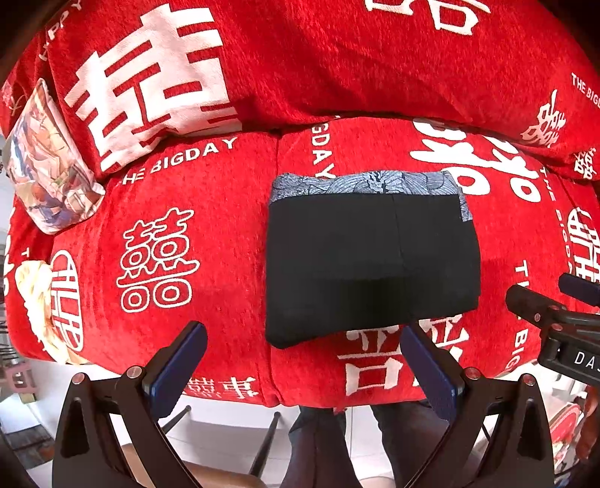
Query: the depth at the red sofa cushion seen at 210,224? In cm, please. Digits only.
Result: 33.9
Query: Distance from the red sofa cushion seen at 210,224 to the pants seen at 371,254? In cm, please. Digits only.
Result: 24.1
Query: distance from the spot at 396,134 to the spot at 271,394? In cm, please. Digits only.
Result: 48.2
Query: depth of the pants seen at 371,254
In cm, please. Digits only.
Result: 23.6
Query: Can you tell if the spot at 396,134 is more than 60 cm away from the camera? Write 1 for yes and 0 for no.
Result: 0
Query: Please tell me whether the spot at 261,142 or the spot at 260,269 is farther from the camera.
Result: spot at 261,142
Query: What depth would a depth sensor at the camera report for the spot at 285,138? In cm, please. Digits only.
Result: 39.4
